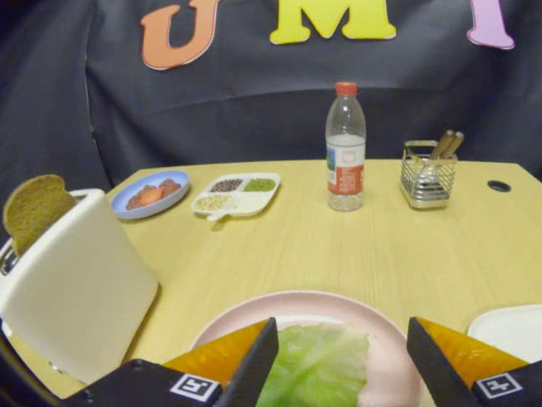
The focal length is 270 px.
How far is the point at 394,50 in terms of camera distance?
1.858 feet

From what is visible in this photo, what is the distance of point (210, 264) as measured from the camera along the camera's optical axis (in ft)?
1.206

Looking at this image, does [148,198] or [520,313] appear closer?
[520,313]

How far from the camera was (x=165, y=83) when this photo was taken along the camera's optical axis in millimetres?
740

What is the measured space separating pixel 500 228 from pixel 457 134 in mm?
205

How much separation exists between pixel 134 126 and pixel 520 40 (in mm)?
1316

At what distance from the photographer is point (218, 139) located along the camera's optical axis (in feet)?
2.621

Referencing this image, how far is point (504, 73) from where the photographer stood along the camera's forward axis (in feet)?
1.553

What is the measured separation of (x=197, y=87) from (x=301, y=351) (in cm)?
80.9

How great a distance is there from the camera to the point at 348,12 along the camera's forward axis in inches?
21.45

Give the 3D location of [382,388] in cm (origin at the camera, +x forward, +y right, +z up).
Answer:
(15.6, 7.6, -17.8)

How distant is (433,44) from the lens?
517 millimetres

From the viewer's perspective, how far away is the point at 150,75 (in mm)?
733

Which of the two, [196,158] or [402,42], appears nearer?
[402,42]

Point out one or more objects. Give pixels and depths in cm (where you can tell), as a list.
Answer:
- light wooden table (392,251): 33.0 cm
- white divided tray (236,195): 50.6 cm
- blue round dish (132,205): 54.6 cm
- round pink plate (392,391): 14.9 cm
- clear plastic bottle (345,147)
- cream-white toaster (73,289)

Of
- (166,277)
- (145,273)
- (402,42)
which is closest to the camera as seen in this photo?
(145,273)

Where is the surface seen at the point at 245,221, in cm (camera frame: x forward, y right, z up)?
(45.4, -4.5, -3.4)

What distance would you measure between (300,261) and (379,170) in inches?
13.60
